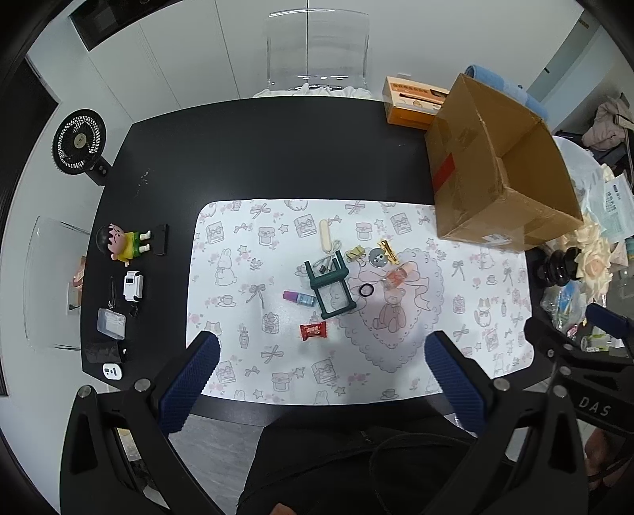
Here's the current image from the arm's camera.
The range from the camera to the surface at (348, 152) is 50.4 centimetres.
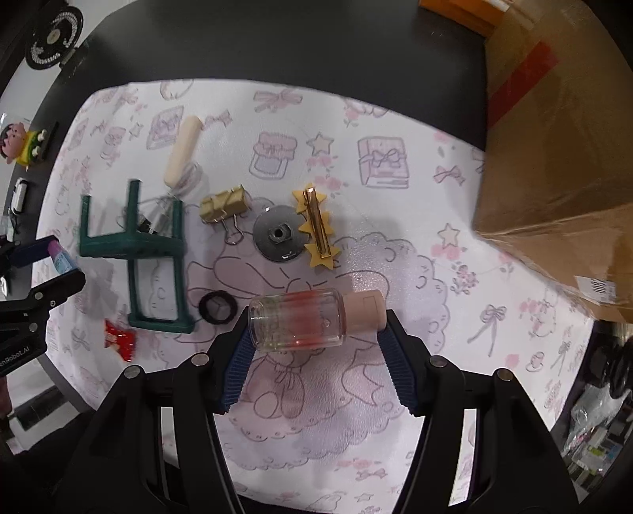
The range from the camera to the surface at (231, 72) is 17.0 centimetres.
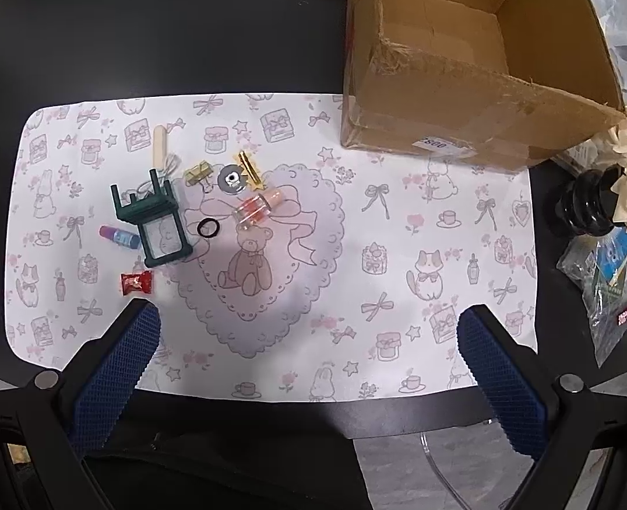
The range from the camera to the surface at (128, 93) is 42.1 centimetres.
